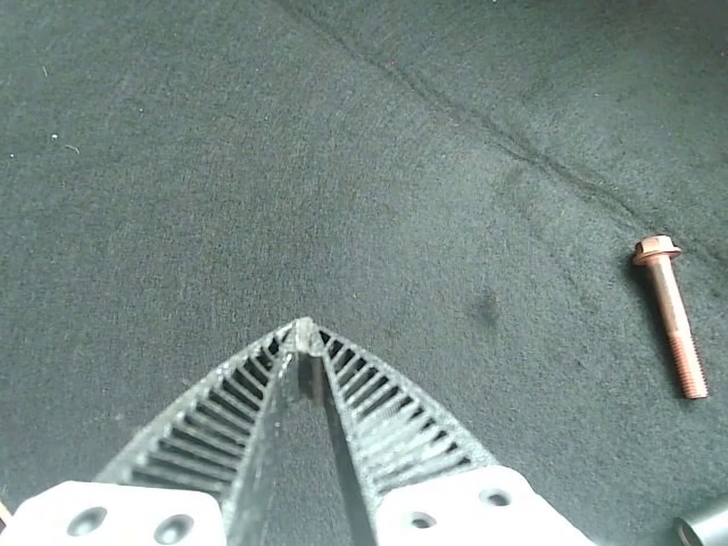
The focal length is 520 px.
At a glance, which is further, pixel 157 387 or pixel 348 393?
pixel 157 387

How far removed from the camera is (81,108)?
1.012 ft

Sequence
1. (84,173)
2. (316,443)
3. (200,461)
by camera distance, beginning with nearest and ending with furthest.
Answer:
(200,461), (316,443), (84,173)

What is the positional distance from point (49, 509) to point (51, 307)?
22.4 centimetres

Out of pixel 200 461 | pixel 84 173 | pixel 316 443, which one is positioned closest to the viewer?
pixel 200 461

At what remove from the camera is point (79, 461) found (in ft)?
0.762

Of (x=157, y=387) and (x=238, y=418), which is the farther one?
(x=157, y=387)

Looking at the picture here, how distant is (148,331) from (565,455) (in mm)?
198

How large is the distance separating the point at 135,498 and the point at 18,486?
200 mm

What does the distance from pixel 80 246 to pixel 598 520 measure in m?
0.279

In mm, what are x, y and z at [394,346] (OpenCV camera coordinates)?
(18, 38, 237)

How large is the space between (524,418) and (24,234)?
0.892 feet

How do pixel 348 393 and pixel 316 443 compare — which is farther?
pixel 316 443

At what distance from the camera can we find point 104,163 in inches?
11.70

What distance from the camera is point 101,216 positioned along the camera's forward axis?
286 mm

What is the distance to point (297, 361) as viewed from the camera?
0.121m

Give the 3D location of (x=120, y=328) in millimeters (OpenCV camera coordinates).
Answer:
(-116, 32, 259)

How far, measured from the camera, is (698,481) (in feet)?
0.705

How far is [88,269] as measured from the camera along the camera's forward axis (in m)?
0.274

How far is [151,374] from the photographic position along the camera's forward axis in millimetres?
245

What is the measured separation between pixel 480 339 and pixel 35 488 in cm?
20.6

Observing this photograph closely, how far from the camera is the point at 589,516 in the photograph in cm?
20.8

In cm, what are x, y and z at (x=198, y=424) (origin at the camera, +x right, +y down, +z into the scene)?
(-2.8, 2.9, 9.2)
